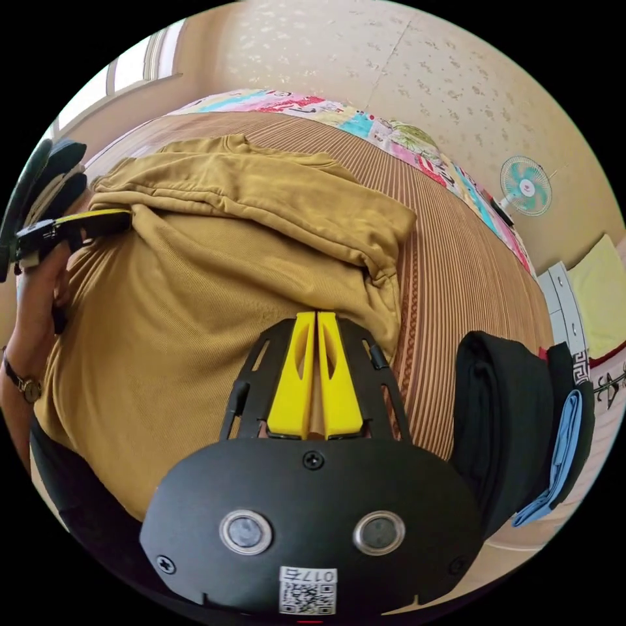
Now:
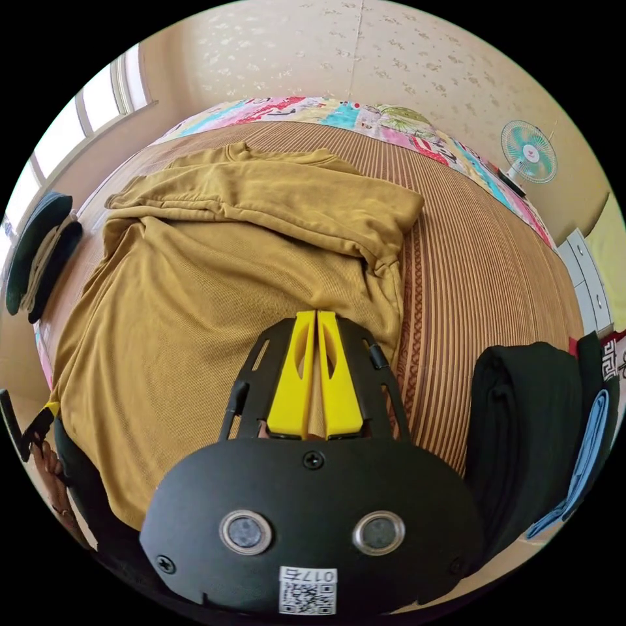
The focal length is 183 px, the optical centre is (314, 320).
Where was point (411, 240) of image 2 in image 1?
[408, 254]
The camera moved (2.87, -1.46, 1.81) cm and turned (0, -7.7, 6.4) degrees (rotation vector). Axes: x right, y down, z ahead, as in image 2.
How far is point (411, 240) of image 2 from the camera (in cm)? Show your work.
Match in image 1: (408, 254)
Lens distortion: too large to triangulate
Depth by eye ≈ 18.0 cm
